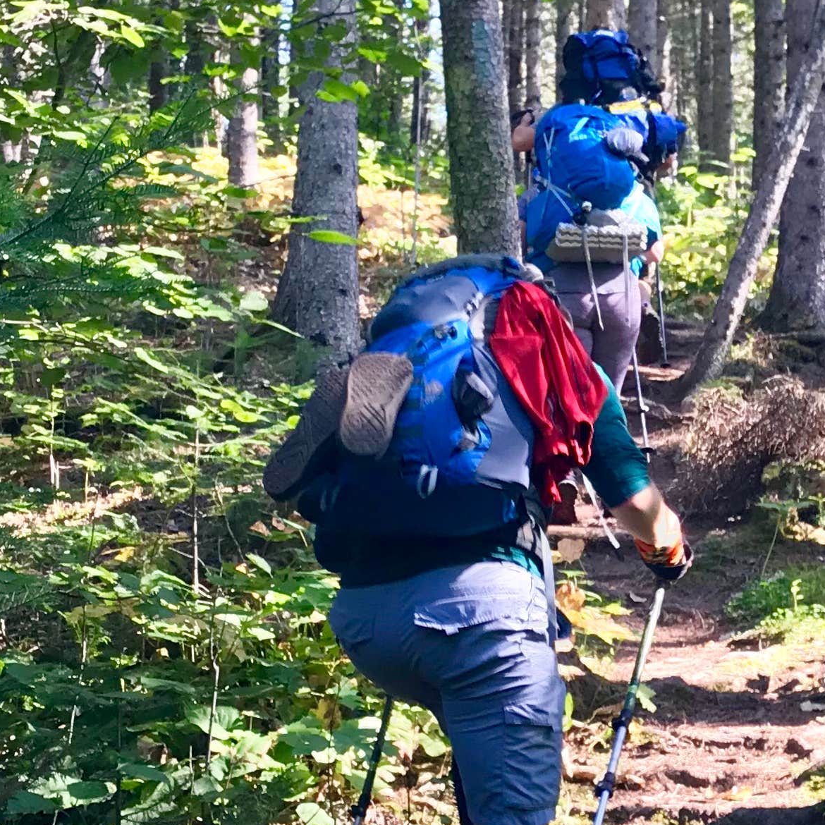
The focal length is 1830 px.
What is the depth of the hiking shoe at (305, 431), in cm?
432.0
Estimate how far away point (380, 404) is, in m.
4.21
